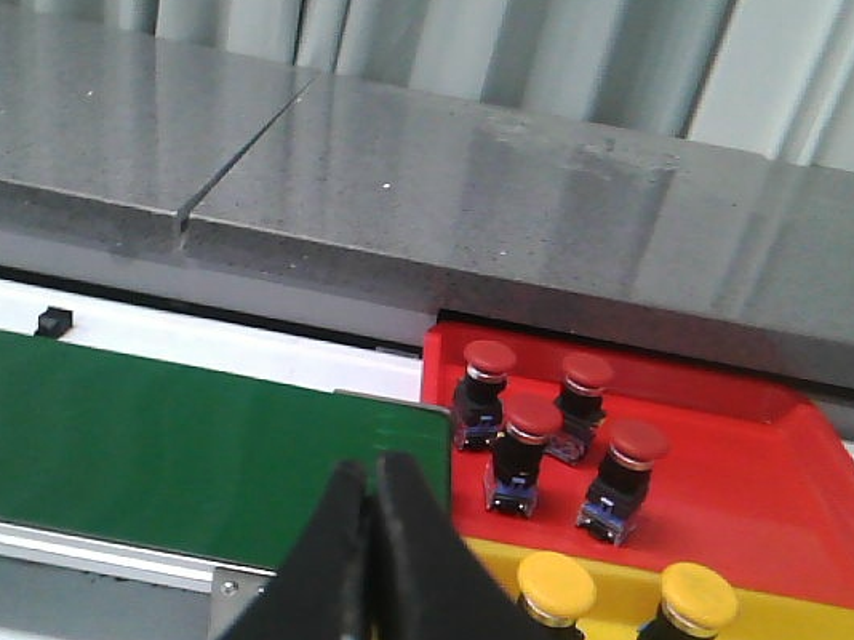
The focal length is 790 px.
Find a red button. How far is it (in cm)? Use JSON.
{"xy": [491, 357], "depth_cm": 54.8}
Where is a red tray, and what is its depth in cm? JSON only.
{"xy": [762, 498], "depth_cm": 57.8}
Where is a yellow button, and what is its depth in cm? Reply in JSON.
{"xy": [555, 584], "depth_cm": 37.3}
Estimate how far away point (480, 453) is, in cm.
57.2
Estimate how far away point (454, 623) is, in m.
0.07
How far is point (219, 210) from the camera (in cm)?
65.7
